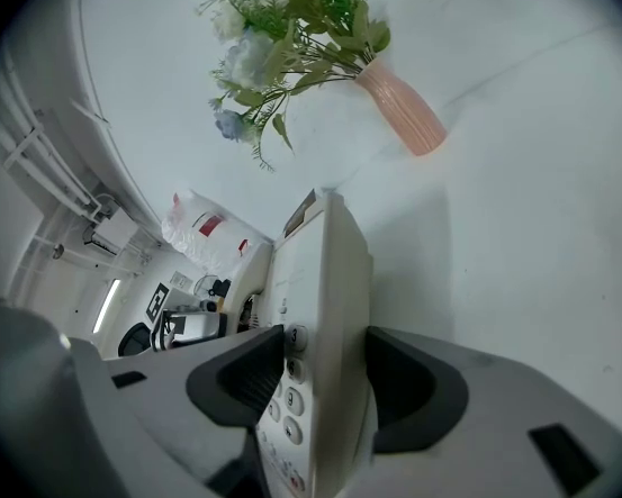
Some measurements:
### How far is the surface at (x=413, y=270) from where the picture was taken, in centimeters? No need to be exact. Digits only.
13

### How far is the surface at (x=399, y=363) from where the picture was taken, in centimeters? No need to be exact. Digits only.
6

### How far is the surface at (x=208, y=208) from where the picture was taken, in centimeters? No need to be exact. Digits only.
85

